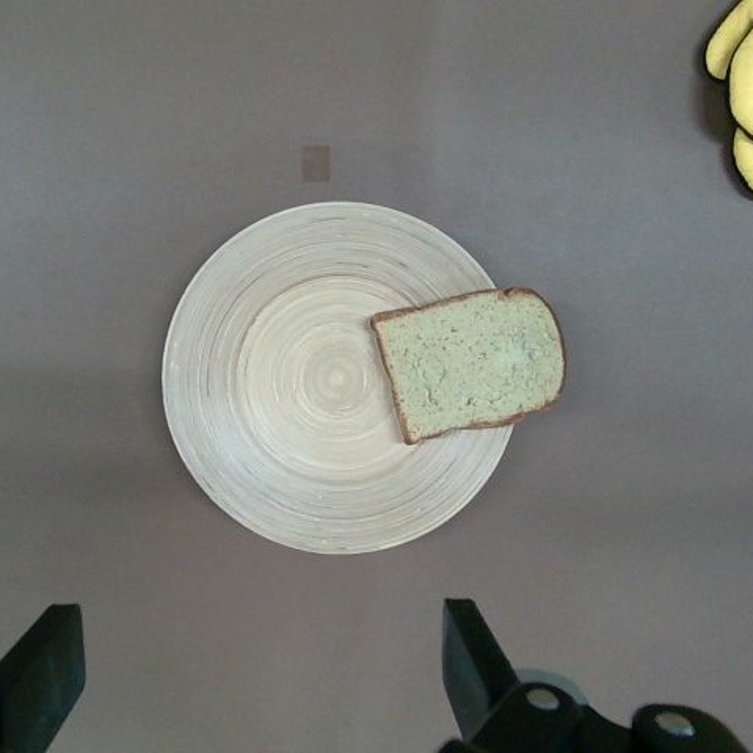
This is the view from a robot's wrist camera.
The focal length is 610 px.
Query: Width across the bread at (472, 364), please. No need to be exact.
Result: 14 centimeters
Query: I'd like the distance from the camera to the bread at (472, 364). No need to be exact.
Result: 49 centimeters
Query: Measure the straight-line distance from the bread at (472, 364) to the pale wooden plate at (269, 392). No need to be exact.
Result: 18 centimeters
